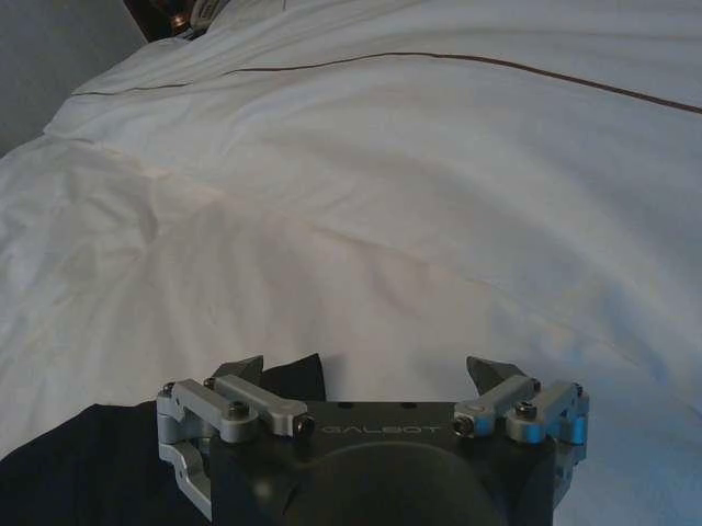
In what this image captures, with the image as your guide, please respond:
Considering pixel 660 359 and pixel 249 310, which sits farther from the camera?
pixel 249 310

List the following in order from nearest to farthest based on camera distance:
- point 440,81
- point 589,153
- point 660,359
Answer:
point 660,359 < point 589,153 < point 440,81

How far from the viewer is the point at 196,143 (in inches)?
21.50

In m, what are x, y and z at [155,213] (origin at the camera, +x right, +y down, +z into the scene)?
(-0.266, -0.073, 0.596)

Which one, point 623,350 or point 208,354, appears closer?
point 623,350

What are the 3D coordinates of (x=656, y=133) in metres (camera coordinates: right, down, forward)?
(0.197, -0.084, 0.272)

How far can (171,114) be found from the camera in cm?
59.7

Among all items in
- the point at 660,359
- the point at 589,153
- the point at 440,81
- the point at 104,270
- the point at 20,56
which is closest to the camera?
the point at 660,359

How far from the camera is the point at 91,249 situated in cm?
55.0

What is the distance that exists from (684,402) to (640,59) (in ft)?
0.802

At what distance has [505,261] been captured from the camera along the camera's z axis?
0.876 feet

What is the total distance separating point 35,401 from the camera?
37.0 cm

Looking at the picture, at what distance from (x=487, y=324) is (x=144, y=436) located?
0.235 metres

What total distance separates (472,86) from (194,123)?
36.0 centimetres

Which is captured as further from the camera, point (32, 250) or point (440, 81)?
point (32, 250)

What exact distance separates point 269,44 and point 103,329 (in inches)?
17.85

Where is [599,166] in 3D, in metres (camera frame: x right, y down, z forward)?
(0.160, -0.063, 0.271)

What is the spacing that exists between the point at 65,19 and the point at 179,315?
10.954ft

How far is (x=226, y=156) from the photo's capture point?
1.643 ft

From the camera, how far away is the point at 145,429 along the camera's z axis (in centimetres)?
28.9

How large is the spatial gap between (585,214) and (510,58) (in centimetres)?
15.8

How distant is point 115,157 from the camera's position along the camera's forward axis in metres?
0.820

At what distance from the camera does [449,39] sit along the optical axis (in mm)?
389
